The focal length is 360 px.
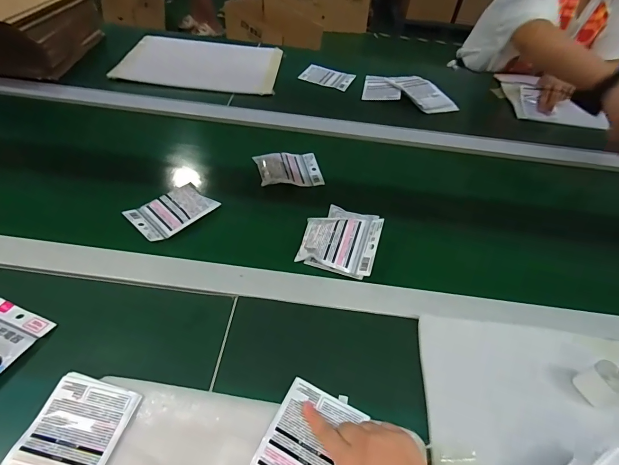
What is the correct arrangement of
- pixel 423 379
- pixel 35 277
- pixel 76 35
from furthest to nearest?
pixel 76 35 > pixel 35 277 > pixel 423 379

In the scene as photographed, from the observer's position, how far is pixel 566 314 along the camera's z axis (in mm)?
519

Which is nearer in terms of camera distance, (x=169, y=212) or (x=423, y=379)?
(x=423, y=379)

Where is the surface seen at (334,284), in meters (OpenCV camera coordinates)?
(0.044, 0.089, 0.615)

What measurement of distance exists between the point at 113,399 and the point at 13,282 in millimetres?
262

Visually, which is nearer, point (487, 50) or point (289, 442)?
point (289, 442)

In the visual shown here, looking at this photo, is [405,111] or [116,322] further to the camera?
[405,111]

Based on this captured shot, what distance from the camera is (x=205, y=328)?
0.772m

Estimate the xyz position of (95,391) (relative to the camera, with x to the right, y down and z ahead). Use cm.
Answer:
(-24.6, 18.2, 41.1)

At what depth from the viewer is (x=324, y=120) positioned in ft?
2.863

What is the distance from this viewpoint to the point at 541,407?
44.4cm

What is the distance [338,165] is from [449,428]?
0.601 m

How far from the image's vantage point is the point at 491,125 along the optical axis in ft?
3.869

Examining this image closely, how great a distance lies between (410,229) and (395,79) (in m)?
0.426

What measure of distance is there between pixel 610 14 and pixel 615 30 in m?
0.043

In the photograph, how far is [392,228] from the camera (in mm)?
864

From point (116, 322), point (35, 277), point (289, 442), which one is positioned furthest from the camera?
point (116, 322)

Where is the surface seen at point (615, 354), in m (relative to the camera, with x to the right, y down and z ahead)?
(0.422, 0.168, 0.492)

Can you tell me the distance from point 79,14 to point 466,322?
3.639 feet

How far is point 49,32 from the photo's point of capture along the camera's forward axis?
0.807m

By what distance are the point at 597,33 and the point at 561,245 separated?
0.600m

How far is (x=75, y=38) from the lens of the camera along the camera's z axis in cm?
88.1

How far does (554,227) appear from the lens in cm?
97.2
